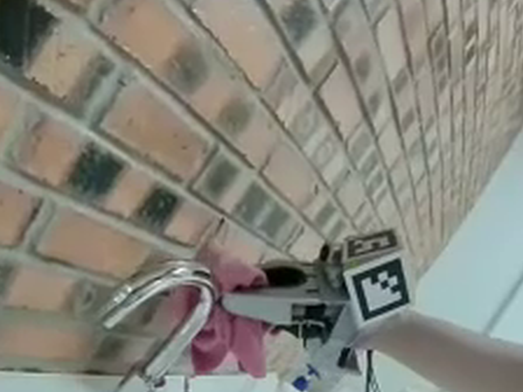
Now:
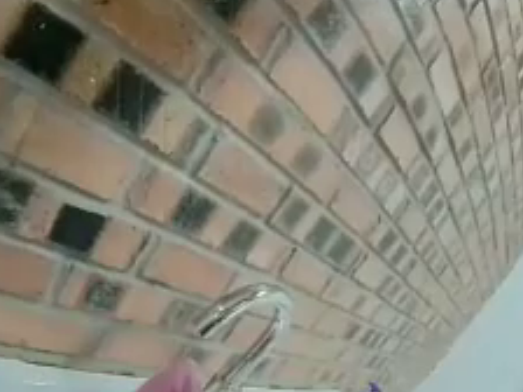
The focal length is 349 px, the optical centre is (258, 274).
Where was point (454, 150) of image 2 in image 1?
[396, 119]
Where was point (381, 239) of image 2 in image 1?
[318, 211]
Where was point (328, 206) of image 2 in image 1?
[259, 171]
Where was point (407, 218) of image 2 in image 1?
[346, 189]
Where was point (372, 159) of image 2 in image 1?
[310, 121]
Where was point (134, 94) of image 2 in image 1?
[17, 21]
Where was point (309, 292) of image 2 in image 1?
hidden
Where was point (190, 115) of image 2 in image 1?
[90, 50]
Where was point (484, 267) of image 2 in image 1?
[420, 244]
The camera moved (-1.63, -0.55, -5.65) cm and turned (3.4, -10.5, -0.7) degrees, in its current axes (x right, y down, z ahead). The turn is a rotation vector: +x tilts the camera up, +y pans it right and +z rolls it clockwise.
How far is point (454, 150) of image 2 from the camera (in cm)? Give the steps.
Match in image 1: (396, 119)
Lens distortion: too large to triangulate
Depth by eye ≈ 57.4 cm
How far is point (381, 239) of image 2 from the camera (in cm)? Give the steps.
Match in image 1: (318, 211)
Lens distortion: small
Without the rotation = (318, 211) rotated by (-3.4, 10.5, 0.7) degrees = (387, 231)
Parallax in y = 231 - 239 = -8 px, too small to triangulate
Depth by eye ≈ 59.6 cm
